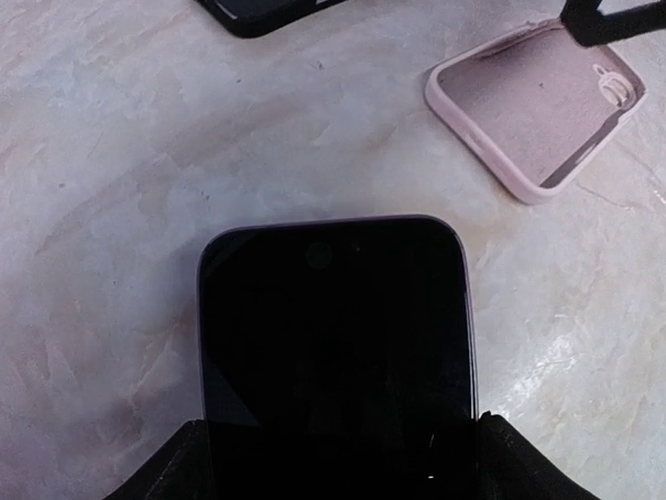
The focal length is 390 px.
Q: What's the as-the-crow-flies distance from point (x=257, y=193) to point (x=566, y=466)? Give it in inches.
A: 6.4 in
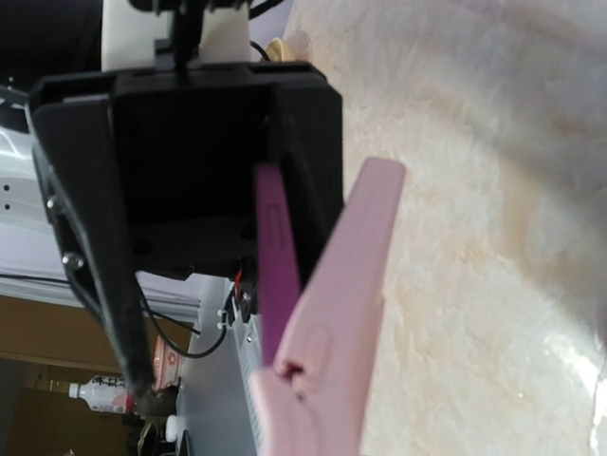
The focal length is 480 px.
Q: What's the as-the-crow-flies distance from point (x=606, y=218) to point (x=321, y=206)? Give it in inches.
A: 4.3 in
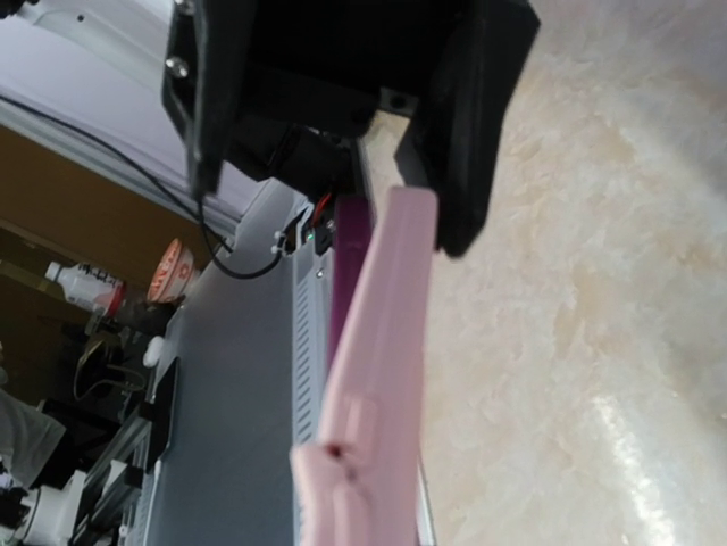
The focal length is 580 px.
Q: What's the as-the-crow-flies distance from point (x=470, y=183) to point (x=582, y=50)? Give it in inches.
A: 11.1 in
